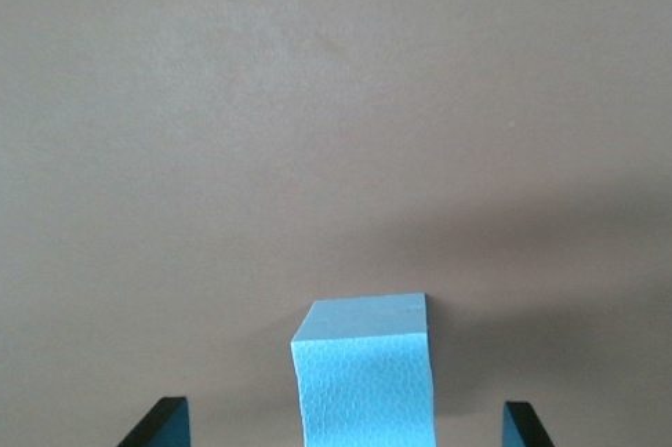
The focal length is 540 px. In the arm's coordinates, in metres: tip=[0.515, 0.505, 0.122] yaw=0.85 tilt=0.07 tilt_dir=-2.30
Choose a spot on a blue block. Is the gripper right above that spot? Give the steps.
Blue block: pixel (364, 381)
Spot straight below the gripper: (368, 345)
Gap right in the image ≈ -0.002 m
Gap up in the image ≈ -0.016 m
Image right, in the arm's axes = (cos(yaw), sin(yaw)) = (cos(0.85), sin(0.85)) = (0.660, 0.751)
Image up, in the arm's axes = (-sin(yaw), cos(yaw)) = (-0.751, 0.660)
Move = gap right × image right + gap up × image up = -0.002 × (0.660, 0.751) + (-0.016) × (-0.751, 0.660) = (0.011, -0.012) m
New position = tip + move = (0.515, 0.505) + (0.011, -0.012) = (0.526, 0.493) m
Length of the move = √(0.011² + (-0.012)²) = 0.016 m
Lined up (within 0.02 m)? 0.016 < 0.02, so yes
